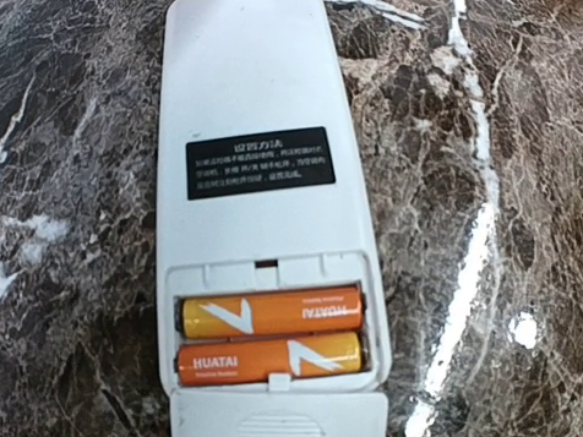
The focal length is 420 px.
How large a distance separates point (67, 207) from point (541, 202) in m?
0.153

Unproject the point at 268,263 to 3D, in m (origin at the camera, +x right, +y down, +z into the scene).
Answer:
(-0.005, 0.011, 0.099)

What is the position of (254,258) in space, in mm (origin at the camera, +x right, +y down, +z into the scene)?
(-9, 9, 97)

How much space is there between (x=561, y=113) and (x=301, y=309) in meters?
0.127

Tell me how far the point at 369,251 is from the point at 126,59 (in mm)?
113

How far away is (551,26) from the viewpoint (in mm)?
155

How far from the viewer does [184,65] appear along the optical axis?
4.59 inches

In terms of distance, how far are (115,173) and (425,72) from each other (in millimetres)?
111

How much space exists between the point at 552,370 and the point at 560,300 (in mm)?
22

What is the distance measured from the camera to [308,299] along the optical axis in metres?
0.097

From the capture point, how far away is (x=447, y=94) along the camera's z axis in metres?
0.137

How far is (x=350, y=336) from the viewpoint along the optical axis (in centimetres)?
9.5

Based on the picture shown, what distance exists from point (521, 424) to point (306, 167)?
0.095m

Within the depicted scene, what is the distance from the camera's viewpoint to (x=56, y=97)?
0.136m

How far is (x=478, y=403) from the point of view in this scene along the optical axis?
0.101 meters

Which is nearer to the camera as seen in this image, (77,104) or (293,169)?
(293,169)

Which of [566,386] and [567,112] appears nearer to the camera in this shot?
[566,386]

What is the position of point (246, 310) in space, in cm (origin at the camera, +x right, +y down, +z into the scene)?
(-1.0, 2.1, 9.6)

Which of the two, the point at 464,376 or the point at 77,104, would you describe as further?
the point at 77,104

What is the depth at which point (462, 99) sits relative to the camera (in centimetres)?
13.6

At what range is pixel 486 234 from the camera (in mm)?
119
